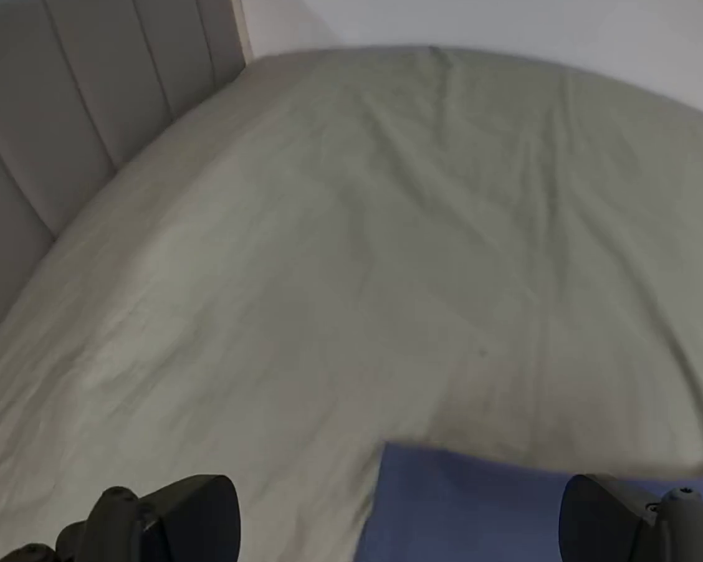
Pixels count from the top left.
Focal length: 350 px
[request] Give me the depth of the surface at column 188, row 495.
(A) 12.5in
(B) 2.8in
(C) 5.9in
[reply] B
[request] Would you say the surface at column 377, row 291 or the surface at column 484, row 452 is farther from the camera?
(A) the surface at column 484, row 452
(B) the surface at column 377, row 291
[reply] B
[request] Given the surface at column 112, row 129 and the surface at column 660, row 526, return the one closer to the camera.
(A) the surface at column 112, row 129
(B) the surface at column 660, row 526
[reply] B
[request] How far away from the viewer does the surface at column 510, row 545 sit?
(A) 10.6in
(B) 4.9in
[reply] B
[request] Check whether the distance from the camera to the surface at column 253, row 139 is below 30in.
(A) No
(B) Yes
[reply] B
[request] how far the surface at column 188, row 495 from the surface at column 253, row 139
(A) 16.9in
(B) 9.4in
[reply] A
